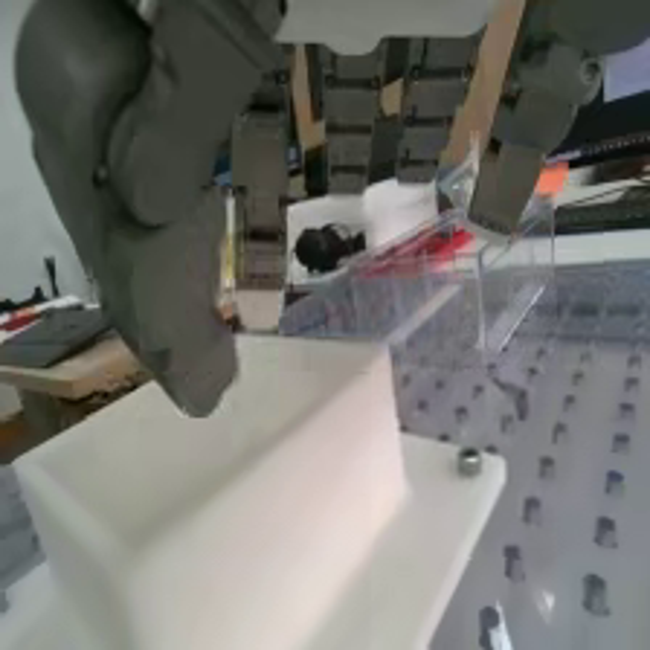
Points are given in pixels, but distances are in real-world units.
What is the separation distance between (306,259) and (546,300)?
2.448 feet

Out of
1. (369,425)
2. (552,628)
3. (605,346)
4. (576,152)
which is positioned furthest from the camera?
(576,152)

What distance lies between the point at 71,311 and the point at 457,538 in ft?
3.906

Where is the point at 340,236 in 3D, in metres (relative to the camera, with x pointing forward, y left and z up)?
(1.073, -0.032, 0.177)

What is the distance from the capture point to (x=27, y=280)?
3282mm

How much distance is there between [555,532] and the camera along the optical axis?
14.2 centimetres

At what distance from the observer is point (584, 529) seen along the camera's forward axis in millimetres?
140

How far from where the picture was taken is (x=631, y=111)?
33.01 inches

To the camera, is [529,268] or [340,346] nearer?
[340,346]

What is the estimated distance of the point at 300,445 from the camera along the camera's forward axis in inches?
4.90

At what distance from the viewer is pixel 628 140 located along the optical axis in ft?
2.777

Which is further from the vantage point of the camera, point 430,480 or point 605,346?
point 605,346

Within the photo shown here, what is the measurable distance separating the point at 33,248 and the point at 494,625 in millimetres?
4086

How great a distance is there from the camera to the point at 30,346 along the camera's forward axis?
890mm

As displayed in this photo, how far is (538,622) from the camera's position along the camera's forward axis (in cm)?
11.8

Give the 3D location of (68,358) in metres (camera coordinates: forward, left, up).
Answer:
(0.783, 0.518, -0.052)

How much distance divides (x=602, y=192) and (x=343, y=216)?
2.234ft
